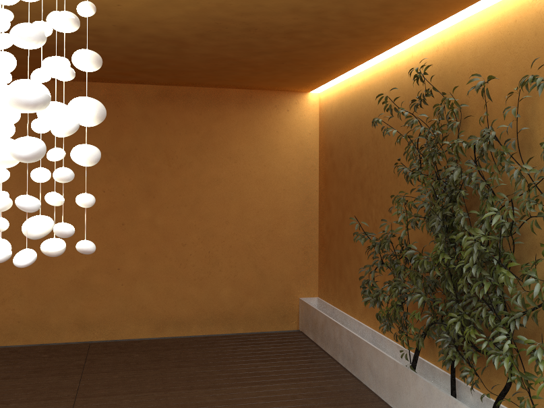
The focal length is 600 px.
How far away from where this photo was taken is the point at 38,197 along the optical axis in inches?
269

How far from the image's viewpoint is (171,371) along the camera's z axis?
5839 millimetres

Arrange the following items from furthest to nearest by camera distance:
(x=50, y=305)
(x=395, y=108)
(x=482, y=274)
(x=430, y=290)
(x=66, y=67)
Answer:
(x=50, y=305)
(x=395, y=108)
(x=430, y=290)
(x=482, y=274)
(x=66, y=67)

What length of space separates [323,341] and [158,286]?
81.3 inches

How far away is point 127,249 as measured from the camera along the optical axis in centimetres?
708

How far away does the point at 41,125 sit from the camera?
2383 millimetres

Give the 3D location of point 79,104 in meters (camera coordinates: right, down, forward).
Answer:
(-0.77, -0.40, 2.41)

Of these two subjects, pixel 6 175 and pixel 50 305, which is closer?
pixel 6 175

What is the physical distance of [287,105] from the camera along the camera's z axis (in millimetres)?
7474

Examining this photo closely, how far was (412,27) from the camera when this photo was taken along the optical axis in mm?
4461

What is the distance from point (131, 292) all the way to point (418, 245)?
366cm

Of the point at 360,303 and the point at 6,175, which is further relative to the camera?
the point at 360,303

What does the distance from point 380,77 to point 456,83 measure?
1.42m

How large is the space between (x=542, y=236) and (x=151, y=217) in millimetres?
4754

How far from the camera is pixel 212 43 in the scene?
502cm

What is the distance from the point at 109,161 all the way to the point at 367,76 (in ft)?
10.3

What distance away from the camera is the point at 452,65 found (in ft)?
14.4

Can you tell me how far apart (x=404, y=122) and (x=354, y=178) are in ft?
4.19

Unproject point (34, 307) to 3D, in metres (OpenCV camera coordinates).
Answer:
(-2.69, 1.16, 6.86)

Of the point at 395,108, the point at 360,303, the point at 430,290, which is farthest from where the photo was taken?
the point at 360,303

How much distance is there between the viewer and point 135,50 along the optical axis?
533 centimetres

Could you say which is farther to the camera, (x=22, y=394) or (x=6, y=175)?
(x=22, y=394)

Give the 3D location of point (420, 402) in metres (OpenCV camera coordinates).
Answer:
(1.09, 1.45, 4.41)
